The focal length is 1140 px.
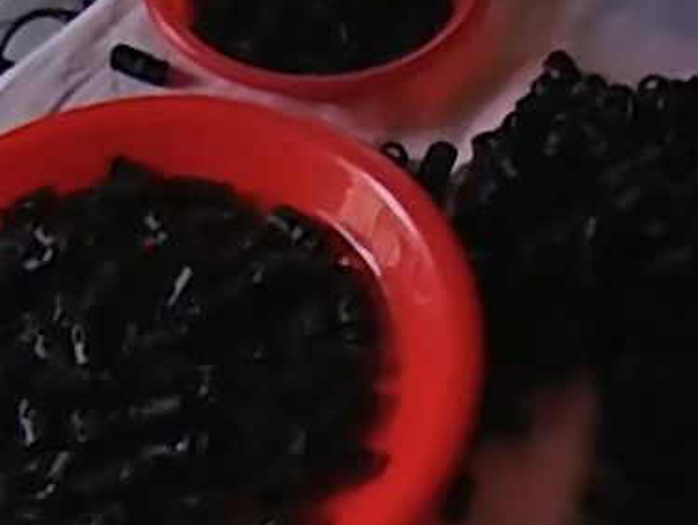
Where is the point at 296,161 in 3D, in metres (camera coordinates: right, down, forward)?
(-0.022, -0.042, 0.482)

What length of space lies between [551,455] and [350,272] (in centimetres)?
10.5

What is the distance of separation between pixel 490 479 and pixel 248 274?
0.121 metres

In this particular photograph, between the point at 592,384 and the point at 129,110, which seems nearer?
the point at 592,384

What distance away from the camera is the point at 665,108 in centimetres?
50.2

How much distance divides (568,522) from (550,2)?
273 millimetres

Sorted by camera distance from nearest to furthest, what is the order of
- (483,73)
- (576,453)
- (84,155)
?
1. (576,453)
2. (84,155)
3. (483,73)

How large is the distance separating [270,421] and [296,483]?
0.083ft

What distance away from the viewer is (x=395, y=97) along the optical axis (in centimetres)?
53.8

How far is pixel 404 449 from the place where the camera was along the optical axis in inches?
15.56

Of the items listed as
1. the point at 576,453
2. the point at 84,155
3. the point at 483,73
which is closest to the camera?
the point at 576,453

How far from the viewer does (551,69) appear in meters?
0.538

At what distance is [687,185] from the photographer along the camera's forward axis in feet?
1.569

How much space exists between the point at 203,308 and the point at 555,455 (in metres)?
0.144

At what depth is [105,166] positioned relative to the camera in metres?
0.482

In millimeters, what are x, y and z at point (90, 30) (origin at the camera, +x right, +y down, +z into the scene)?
(-124, -110, 556)

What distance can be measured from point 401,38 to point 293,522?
0.254m

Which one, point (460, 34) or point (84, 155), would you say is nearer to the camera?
point (84, 155)

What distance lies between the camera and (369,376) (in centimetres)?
42.4

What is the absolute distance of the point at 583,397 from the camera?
1.460 feet

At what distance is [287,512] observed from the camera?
0.390 m

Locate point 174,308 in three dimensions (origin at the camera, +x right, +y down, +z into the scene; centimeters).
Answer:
(-6.6, 1.7, 42.9)
